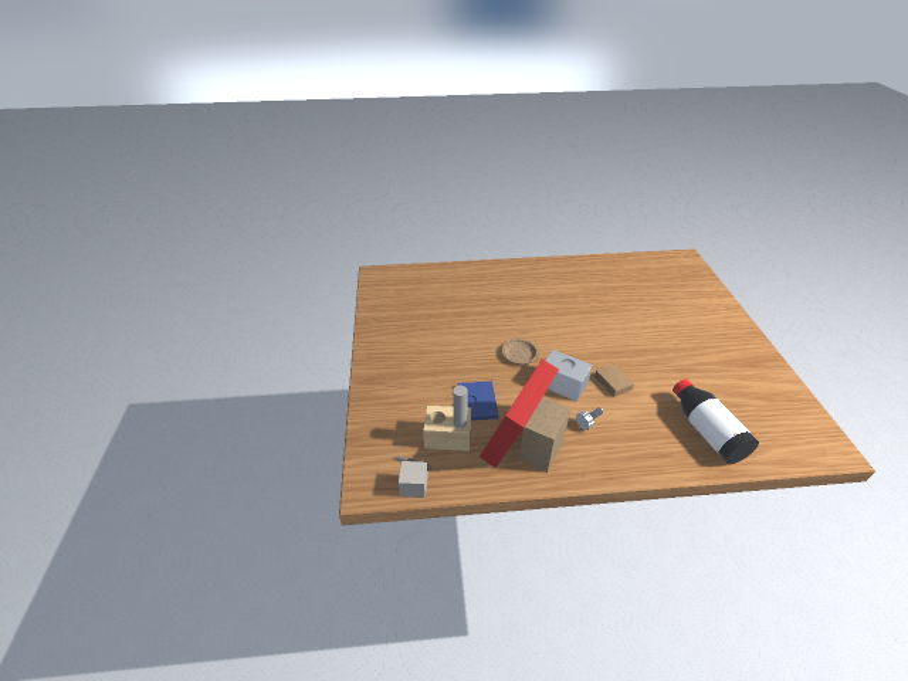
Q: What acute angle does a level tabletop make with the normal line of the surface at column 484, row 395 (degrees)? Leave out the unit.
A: 90
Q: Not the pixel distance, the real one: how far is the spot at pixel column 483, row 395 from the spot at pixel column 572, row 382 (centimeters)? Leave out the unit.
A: 14
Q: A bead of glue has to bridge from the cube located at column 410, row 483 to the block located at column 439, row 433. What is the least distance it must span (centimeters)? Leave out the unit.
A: 5
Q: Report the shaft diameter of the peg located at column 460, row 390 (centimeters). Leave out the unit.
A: 2
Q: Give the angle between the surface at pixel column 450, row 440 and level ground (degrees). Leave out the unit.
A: 90
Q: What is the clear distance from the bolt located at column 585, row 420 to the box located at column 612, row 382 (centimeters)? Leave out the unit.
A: 5
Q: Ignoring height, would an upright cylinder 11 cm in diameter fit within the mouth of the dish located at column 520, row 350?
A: No
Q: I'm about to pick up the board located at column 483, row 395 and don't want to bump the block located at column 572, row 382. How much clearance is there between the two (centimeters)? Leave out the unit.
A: 8
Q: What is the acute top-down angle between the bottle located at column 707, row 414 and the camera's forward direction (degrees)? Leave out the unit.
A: 20
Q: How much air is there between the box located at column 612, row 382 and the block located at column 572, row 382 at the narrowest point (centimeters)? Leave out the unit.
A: 2
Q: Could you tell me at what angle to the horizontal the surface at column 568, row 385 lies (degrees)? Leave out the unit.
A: 89
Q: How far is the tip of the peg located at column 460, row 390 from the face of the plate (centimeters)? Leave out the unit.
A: 7
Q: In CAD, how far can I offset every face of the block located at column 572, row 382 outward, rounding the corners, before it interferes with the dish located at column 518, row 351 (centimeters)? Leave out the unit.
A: 3
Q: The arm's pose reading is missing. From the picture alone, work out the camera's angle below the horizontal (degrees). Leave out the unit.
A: 42
